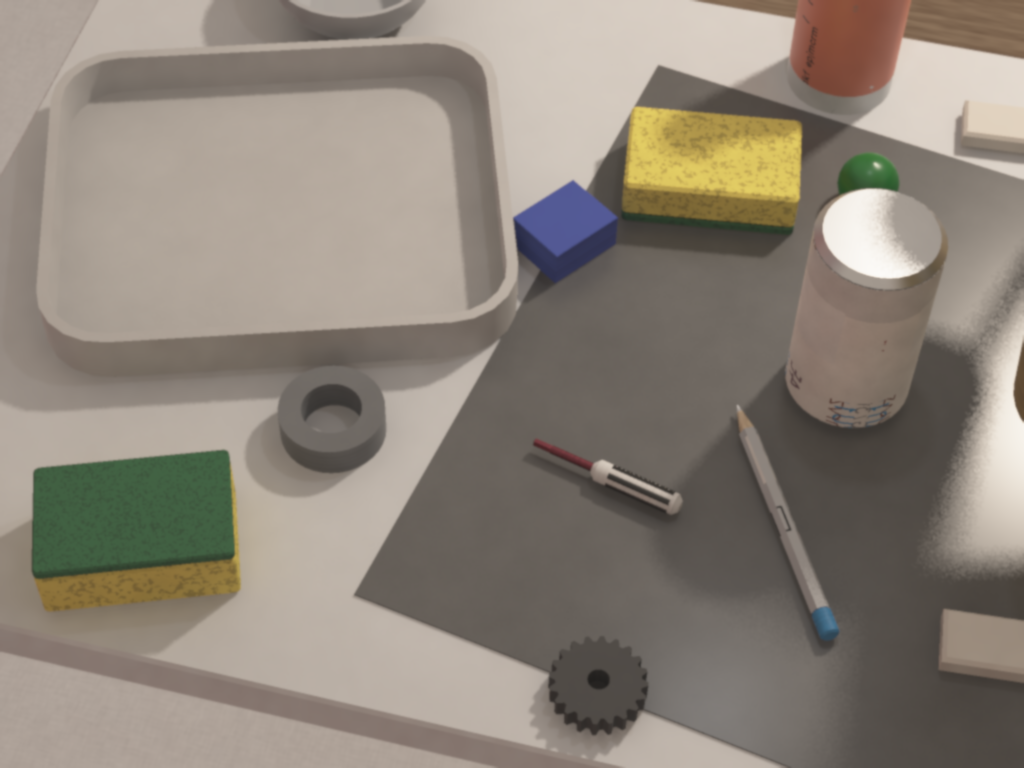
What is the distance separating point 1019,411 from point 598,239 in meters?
0.282

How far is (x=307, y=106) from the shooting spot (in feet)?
3.919

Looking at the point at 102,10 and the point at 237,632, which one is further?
the point at 102,10

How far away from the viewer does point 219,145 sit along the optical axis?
3.852ft

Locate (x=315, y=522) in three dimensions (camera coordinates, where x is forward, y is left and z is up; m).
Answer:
(1.020, 0.100, -0.071)

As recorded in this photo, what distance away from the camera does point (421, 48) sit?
3.915 ft

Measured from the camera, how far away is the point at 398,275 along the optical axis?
1.115 metres

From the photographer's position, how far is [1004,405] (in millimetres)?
1070

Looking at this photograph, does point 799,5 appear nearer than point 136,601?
No

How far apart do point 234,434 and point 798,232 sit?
1.122ft

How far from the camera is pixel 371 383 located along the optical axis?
1.051 metres

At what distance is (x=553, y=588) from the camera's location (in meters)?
0.997

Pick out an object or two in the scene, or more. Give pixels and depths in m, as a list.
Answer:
- screwdriver (621, 480): 1.023 m
- can (864, 306): 0.976 m

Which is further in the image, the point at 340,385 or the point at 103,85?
the point at 103,85

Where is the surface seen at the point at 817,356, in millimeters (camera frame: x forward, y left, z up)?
(1023, -156, 14)

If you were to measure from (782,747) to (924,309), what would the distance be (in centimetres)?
22.7

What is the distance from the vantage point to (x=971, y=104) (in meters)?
1.190

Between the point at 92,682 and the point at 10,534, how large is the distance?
0.884m
